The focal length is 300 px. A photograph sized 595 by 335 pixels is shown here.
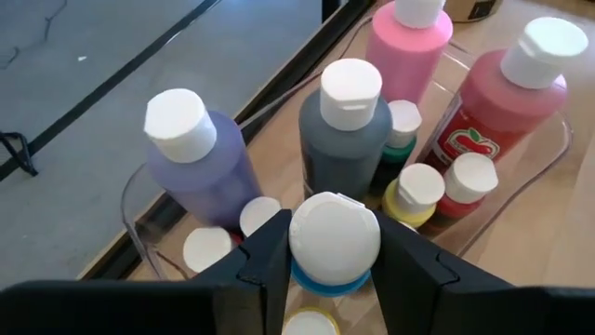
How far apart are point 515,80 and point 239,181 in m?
0.15

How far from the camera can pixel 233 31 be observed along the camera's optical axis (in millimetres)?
1647

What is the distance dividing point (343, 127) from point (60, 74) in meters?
1.91

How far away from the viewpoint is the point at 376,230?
89mm

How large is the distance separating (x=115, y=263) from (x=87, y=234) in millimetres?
1108

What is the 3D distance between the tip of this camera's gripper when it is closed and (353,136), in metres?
0.06

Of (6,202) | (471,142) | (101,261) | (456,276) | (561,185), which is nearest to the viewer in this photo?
(456,276)

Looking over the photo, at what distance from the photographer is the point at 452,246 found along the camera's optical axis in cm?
26.1

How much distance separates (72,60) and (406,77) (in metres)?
1.93

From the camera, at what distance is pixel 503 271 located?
0.25 metres

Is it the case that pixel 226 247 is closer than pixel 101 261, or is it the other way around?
pixel 226 247

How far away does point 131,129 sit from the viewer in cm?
134.9

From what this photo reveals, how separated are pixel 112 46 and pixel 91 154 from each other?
2.275ft

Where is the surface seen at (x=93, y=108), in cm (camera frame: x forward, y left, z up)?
(141.4, 98.2, 29.5)

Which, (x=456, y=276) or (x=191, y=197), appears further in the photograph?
(x=191, y=197)

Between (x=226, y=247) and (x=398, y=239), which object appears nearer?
(x=398, y=239)

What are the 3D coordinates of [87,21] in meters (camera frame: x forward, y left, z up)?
(1.713, 1.223, 0.855)

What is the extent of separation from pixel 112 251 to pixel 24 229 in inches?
50.37

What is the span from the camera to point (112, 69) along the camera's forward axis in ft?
5.02

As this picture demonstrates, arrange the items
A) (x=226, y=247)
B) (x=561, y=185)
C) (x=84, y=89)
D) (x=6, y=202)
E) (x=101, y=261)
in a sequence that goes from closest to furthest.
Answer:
1. (x=226, y=247)
2. (x=101, y=261)
3. (x=561, y=185)
4. (x=6, y=202)
5. (x=84, y=89)

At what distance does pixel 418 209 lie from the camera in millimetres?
182

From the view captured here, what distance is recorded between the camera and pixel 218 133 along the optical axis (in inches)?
5.84

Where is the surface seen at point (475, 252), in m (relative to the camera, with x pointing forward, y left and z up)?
(0.258, -0.151, -0.071)

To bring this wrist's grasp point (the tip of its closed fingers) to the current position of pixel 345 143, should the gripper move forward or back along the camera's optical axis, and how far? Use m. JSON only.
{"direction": "forward", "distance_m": 0.039}

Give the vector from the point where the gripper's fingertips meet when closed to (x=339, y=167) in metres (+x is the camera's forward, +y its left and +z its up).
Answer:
(0.048, -0.010, 0.020)

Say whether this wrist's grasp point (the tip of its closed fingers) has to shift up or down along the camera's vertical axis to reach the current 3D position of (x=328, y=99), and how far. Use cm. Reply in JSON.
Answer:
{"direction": "up", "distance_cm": 5.1}

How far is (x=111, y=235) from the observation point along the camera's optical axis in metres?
1.13
